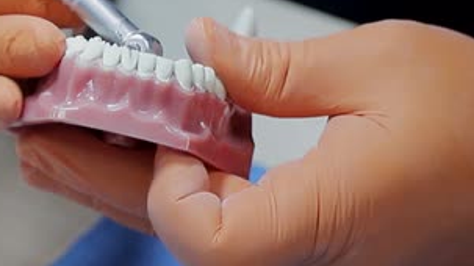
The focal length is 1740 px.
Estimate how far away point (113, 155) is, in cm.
55.4
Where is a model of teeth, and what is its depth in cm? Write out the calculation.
Pixel: (144, 102)
Opposite edges: (47, 77), (247, 130)
Apparent size = √((247 − 47)² + (130 − 77)²) = 207 px
Physical size ≈ 6.2 cm
Distance from the camera = focal length × physical size ÷ apparent size = 1740 × 6.2 ÷ 207 = 52.1 cm
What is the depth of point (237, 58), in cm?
54.7
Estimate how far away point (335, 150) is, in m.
0.535
